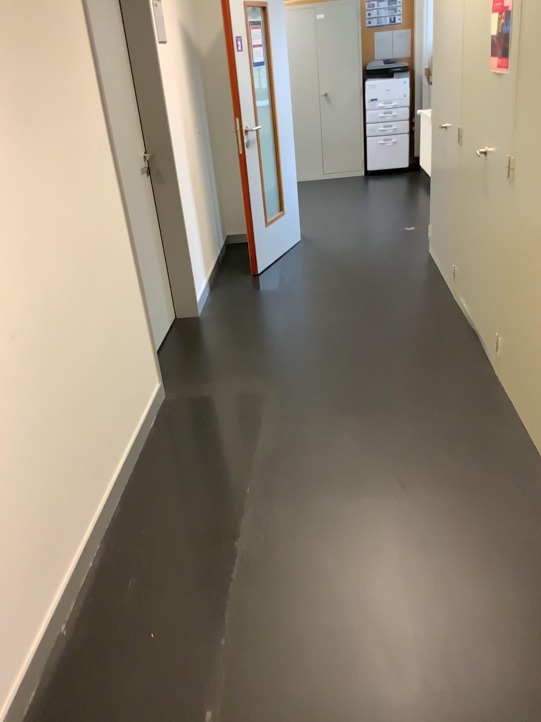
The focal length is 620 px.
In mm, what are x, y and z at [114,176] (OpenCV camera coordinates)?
(-668, -788, 2635)

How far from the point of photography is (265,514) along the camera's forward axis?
223cm

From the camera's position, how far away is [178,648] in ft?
5.76

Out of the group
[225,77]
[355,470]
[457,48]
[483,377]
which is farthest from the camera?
[225,77]

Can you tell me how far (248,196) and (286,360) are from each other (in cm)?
157

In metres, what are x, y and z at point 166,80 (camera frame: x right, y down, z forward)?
(-0.62, -1.67, 3.67)

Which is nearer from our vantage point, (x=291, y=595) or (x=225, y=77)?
(x=291, y=595)

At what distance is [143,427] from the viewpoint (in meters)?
2.80

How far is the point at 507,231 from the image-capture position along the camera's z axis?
8.49ft

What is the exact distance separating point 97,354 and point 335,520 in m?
1.05

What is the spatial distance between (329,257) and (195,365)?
1.86 m

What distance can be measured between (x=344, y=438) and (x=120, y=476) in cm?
93

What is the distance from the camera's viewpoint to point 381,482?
232 centimetres

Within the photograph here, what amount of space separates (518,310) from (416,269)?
1937mm

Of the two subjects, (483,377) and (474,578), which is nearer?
(474,578)

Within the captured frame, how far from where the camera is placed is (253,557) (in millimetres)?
2046

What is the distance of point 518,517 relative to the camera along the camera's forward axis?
208 centimetres

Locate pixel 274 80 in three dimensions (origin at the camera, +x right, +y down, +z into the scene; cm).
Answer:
(3, -211, 463)

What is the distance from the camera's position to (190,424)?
284cm

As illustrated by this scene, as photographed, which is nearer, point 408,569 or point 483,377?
point 408,569

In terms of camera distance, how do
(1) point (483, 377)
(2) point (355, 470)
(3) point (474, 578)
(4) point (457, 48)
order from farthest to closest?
1. (4) point (457, 48)
2. (1) point (483, 377)
3. (2) point (355, 470)
4. (3) point (474, 578)

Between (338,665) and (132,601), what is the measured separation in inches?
26.3

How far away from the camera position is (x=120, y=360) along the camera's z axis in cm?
255
